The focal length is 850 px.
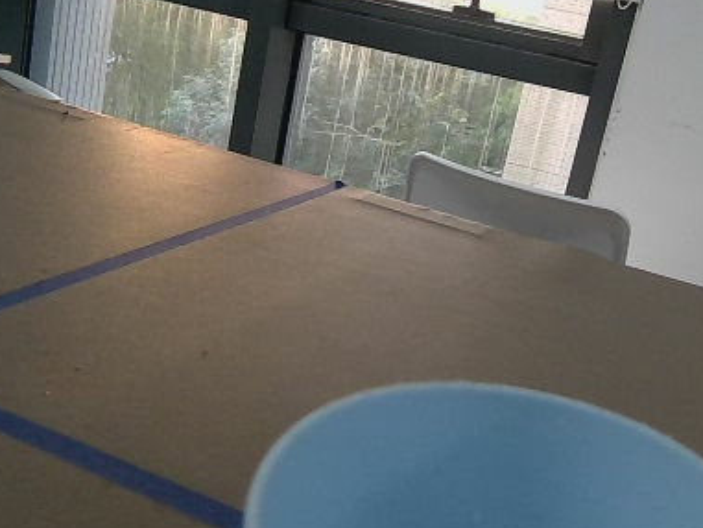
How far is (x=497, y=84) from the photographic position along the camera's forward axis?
6.607ft

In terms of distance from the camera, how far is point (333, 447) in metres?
0.182

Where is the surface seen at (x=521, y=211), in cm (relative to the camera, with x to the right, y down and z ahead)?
(23.4, -7.2, 116.3)

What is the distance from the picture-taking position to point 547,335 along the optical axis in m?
0.427

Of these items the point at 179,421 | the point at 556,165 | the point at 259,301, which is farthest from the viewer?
the point at 556,165

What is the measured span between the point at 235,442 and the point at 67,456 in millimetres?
52

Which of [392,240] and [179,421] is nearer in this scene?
[179,421]

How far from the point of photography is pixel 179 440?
28.0 cm

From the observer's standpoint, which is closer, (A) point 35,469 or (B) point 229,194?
(A) point 35,469

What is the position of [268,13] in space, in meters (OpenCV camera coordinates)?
(-0.209, -0.628, 2.111)

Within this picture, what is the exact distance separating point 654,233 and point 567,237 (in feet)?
1.759

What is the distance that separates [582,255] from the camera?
0.577m

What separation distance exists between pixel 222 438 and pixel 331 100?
198.0cm

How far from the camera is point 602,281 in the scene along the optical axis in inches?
20.86

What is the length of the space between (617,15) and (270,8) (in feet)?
2.790

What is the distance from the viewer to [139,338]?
0.342m

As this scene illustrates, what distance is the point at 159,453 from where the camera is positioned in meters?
0.272

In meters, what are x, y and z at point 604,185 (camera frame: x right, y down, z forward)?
(0.493, -0.152, 1.632)

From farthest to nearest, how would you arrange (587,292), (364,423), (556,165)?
(556,165), (587,292), (364,423)

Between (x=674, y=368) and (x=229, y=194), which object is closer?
(x=674, y=368)

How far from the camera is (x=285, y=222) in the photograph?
1.718ft

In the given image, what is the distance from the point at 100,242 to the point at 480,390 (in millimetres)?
290

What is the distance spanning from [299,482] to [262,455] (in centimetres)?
11.0
